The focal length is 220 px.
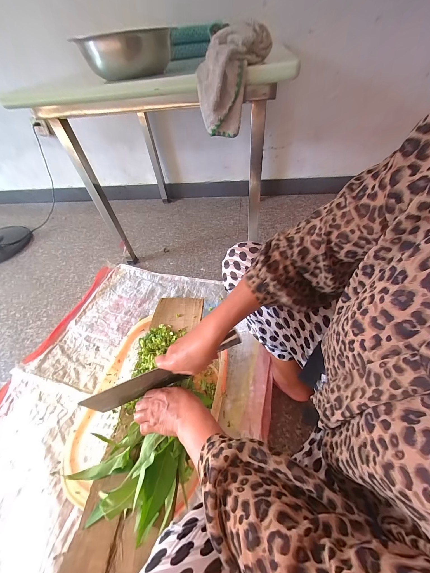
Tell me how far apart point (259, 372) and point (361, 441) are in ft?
1.58

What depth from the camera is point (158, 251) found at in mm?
1204

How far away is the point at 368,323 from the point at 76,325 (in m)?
1.03

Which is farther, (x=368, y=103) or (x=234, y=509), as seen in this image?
(x=368, y=103)

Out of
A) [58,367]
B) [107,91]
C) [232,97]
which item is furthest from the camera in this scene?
[58,367]

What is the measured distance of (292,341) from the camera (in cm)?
44.1

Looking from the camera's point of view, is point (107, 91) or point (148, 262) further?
point (148, 262)

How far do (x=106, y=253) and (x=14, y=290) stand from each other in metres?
0.48

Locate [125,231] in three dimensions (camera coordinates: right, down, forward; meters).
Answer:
(-0.556, -0.345, 1.347)

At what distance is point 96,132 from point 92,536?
1524mm

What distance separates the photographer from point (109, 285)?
1.05 metres

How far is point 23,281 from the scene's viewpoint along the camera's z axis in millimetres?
1152

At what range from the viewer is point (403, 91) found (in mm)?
1152

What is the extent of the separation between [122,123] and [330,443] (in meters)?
1.41

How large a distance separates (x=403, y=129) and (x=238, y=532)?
1912mm

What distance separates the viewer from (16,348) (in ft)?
2.90

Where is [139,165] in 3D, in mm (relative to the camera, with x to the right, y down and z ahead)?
(-482, -774, 1384)

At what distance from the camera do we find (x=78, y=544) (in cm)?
33.7

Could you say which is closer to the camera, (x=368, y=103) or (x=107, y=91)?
(x=107, y=91)

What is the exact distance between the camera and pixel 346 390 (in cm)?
23.7

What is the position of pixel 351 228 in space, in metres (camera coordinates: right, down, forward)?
(0.168, -0.072, 0.267)

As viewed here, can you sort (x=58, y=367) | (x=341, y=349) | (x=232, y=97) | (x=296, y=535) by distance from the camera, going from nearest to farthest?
1. (x=296, y=535)
2. (x=341, y=349)
3. (x=232, y=97)
4. (x=58, y=367)

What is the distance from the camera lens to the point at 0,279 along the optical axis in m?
1.17
